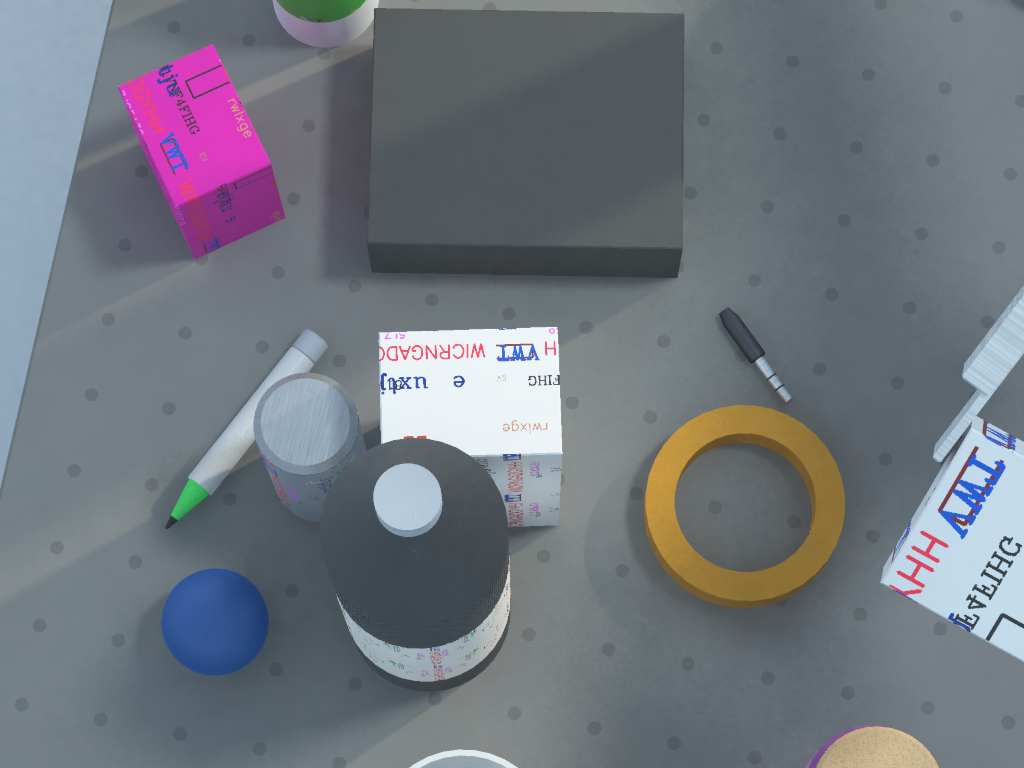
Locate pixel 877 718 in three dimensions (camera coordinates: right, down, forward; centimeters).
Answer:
(19.6, 17.9, 161.5)

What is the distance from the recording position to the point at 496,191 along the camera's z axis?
1624mm

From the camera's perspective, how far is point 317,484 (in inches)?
60.61

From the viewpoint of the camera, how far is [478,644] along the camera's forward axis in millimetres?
1524

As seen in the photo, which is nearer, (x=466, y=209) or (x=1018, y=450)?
(x=1018, y=450)

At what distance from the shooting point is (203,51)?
63.01 inches

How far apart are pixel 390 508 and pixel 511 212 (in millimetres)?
333

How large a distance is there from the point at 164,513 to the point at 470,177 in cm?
24.7

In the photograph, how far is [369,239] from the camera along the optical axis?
1.618 meters

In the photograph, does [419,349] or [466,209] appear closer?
[419,349]

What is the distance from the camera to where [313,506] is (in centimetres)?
159.3

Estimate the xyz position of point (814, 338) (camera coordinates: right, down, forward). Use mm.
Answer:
(167, -25, 1665)

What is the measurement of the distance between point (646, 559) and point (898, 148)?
10.79 inches

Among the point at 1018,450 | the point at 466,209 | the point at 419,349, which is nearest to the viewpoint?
the point at 1018,450

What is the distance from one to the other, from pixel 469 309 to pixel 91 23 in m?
0.894

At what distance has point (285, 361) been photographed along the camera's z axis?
1.647m

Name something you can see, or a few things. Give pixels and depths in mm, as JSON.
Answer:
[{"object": "can", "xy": [307, 439], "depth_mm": 1515}]

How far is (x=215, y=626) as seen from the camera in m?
1.572
